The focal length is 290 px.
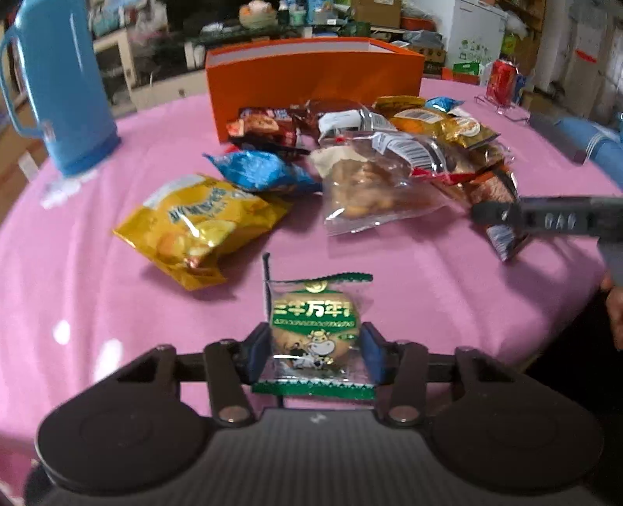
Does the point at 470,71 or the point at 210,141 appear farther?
the point at 470,71

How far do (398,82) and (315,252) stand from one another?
0.284m

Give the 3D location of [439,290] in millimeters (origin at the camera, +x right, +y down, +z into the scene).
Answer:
(78, 22, 181)

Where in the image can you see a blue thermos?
(58, 86)

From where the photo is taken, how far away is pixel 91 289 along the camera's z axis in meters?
0.181

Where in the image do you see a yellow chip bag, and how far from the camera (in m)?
(195, 226), 0.167 m

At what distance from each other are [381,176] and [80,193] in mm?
358

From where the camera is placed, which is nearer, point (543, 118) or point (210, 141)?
point (210, 141)

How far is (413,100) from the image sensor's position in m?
0.293

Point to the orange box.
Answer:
[312, 93]

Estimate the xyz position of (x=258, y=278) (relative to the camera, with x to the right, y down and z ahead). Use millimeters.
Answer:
(-42, 13, 190)

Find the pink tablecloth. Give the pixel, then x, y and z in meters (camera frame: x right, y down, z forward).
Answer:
(78, 273), at (-0.215, 0.013, 0.190)

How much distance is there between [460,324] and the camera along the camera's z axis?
0.165 meters

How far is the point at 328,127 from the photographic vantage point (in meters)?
0.241

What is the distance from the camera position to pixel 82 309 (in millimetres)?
168

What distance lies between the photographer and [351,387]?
4.76 inches

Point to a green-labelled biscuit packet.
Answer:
(314,323)

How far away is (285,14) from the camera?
1.209 metres

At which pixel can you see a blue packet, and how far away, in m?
[257,171], 0.196 m

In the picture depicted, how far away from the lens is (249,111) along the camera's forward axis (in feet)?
0.820

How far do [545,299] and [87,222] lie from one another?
0.429 m

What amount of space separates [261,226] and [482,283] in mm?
161

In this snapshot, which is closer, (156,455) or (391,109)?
(156,455)
